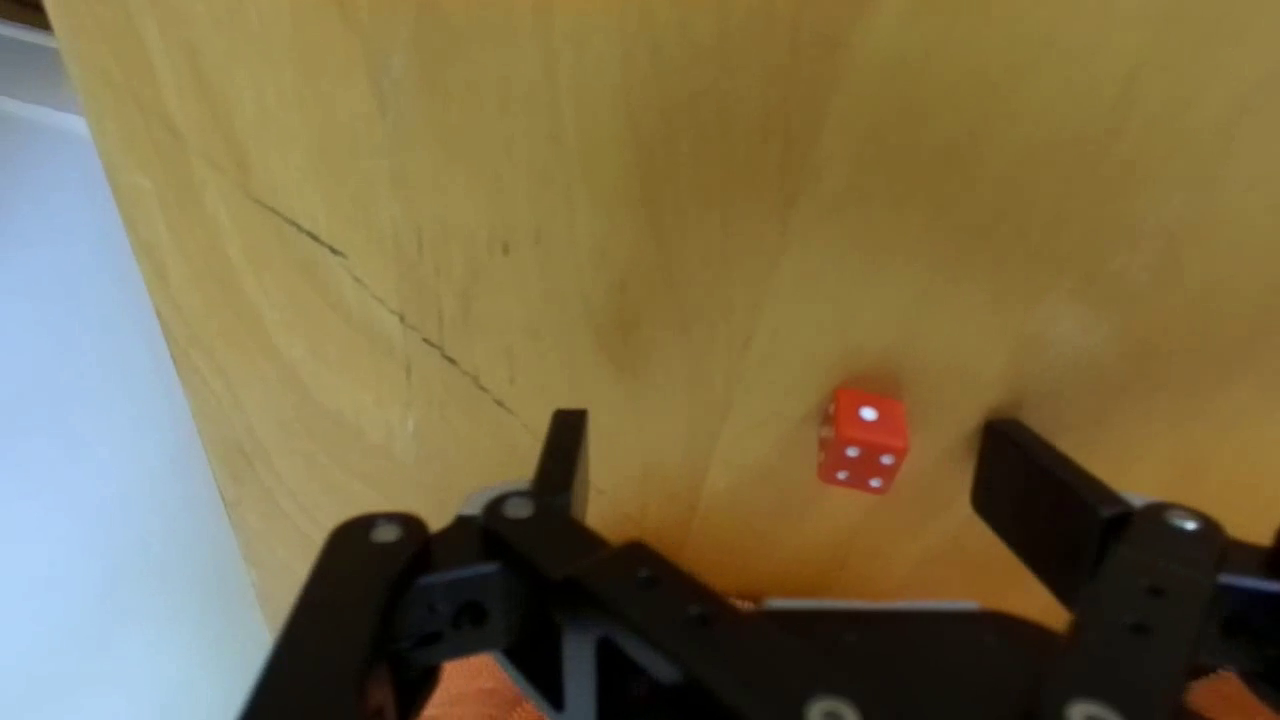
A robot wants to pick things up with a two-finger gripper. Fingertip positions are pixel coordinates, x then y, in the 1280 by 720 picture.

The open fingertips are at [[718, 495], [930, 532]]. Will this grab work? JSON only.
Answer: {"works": false, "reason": "misses"}

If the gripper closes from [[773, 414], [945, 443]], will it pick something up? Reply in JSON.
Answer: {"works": true}

